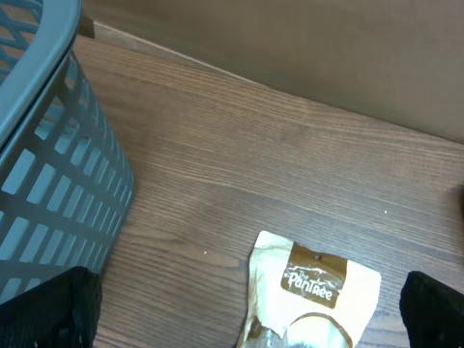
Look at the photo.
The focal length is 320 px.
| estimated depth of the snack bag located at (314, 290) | 35.7 cm |
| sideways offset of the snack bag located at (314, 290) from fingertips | right 7.7 cm |
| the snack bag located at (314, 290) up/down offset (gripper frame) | down 20.3 cm |
